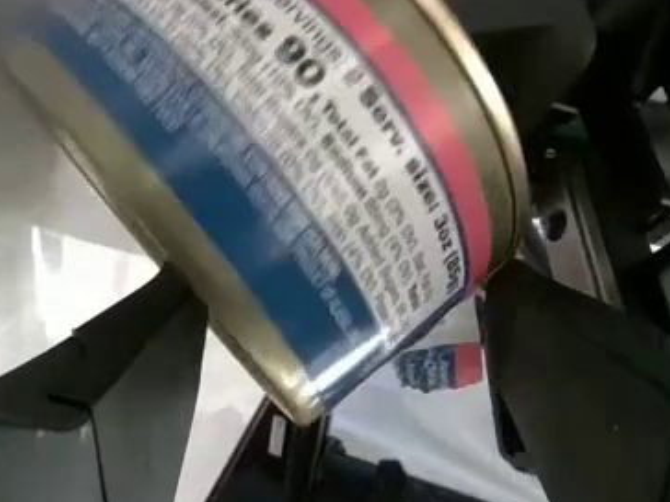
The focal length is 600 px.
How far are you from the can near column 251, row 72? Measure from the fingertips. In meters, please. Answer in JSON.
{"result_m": 0.049}
